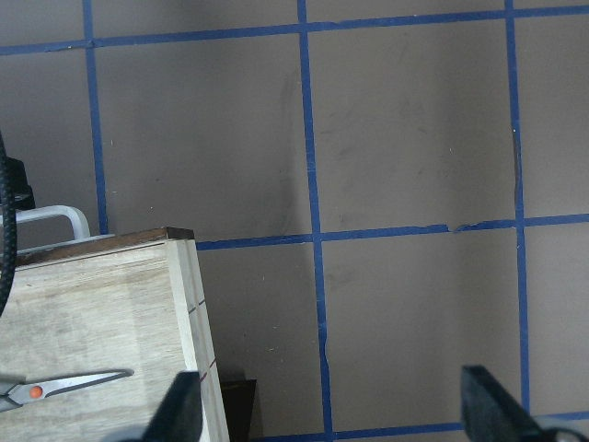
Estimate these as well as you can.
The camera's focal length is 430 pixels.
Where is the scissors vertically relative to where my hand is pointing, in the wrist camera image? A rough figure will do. Offset is 11 cm down.
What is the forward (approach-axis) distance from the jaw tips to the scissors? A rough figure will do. Looks like 19 cm.
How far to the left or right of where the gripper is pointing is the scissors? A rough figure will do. 26 cm left or so.
